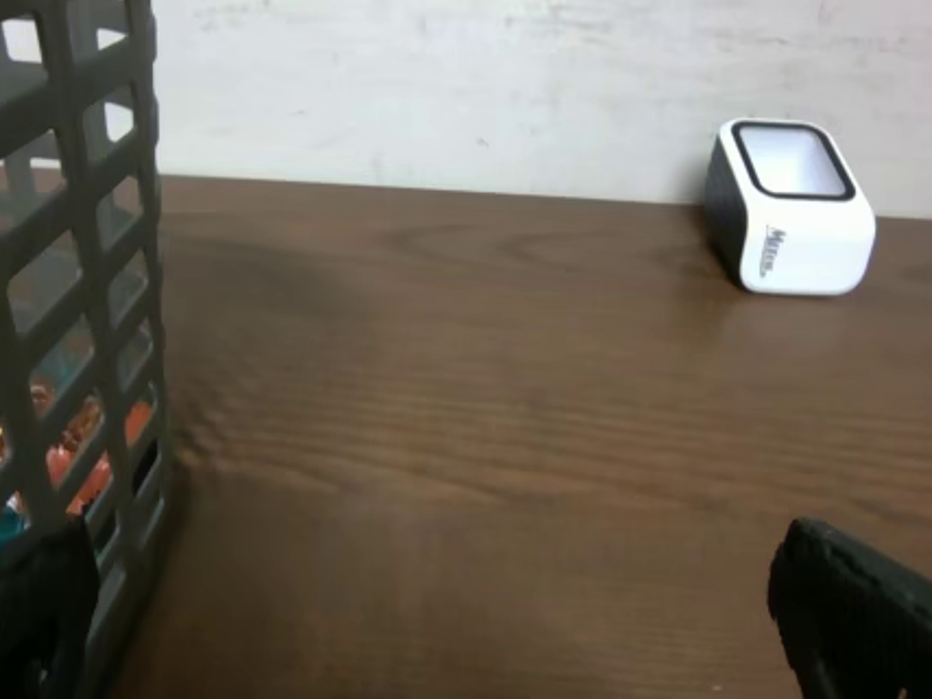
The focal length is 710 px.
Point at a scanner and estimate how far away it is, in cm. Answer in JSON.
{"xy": [793, 208], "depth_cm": 45.0}
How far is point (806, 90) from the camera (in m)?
0.549
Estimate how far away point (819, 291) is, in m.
0.474
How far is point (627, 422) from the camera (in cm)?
35.8
